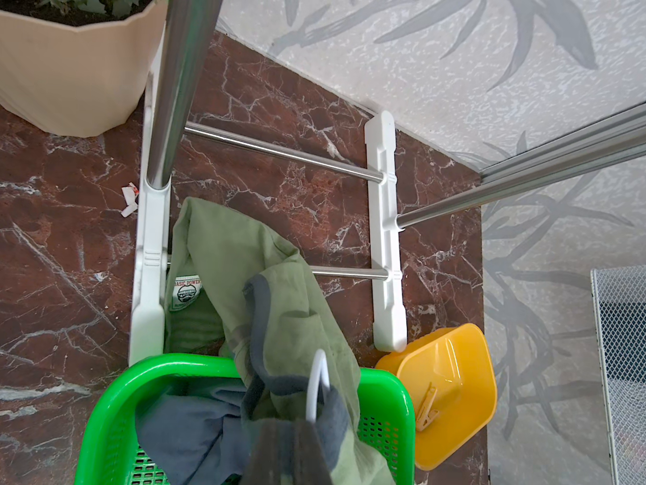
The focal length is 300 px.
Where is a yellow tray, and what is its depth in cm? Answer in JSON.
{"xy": [443, 367], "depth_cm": 57.6}
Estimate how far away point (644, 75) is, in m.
0.487
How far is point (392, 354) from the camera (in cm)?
48.8
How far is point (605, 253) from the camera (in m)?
0.567
